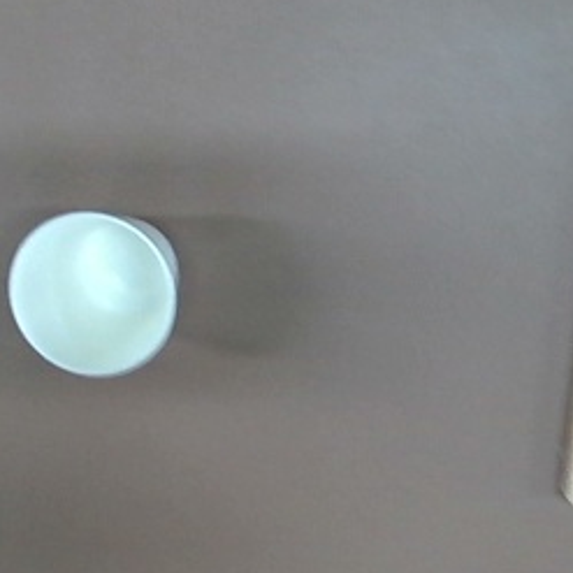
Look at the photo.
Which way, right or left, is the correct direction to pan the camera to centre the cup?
left
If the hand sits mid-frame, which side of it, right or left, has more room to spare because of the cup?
right
